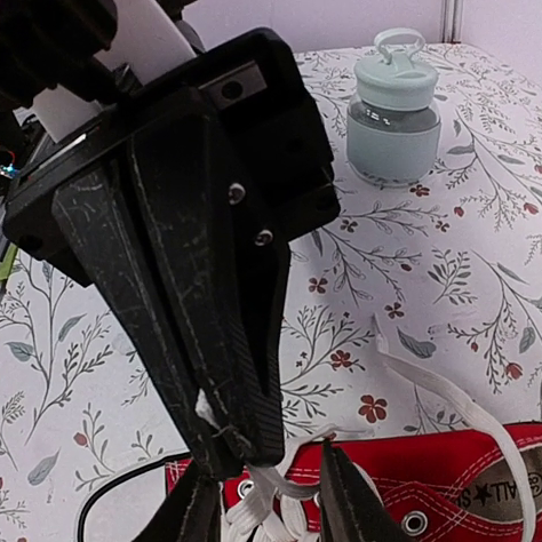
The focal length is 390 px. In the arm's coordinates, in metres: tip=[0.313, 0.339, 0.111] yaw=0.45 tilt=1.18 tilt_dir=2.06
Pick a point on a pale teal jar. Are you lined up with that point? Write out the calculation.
Pale teal jar: pixel (395, 124)
Where the gripper would land if lowered vertically: (268, 463)
Gap right in the picture ≈ 0.099 m
Gap up in the picture ≈ 0.238 m
Picture right, in the arm's axes = (cos(yaw), sin(yaw)) = (cos(0.45), sin(0.45)) = (0.900, 0.435)
Picture up, in the arm's axes = (-sin(yaw), cos(yaw)) = (-0.435, 0.900)
Move = gap right * picture right + gap up * picture up = 0.099 * (0.900, 0.435) + 0.238 * (-0.435, 0.900) = (-0.014, 0.257) m
Goal = tip + move = (0.313, 0.339) + (-0.014, 0.257) = (0.299, 0.596) m
Distance to move = sqrt((-0.014)^2 + 0.257^2) = 0.257 m
Lined up (within 0.02 m)? 0.257 >= 0.02, so no
